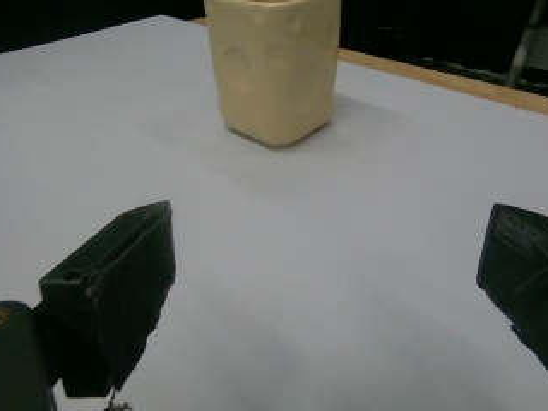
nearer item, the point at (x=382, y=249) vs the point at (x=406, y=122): point at (x=382, y=249)
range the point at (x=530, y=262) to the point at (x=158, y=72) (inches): 18.1
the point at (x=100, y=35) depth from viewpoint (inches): 23.3
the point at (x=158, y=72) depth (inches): 17.9
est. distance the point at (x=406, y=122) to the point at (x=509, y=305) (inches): 11.1
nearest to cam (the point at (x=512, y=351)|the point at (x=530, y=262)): point at (x=530, y=262)
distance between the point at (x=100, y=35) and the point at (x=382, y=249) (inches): 23.0
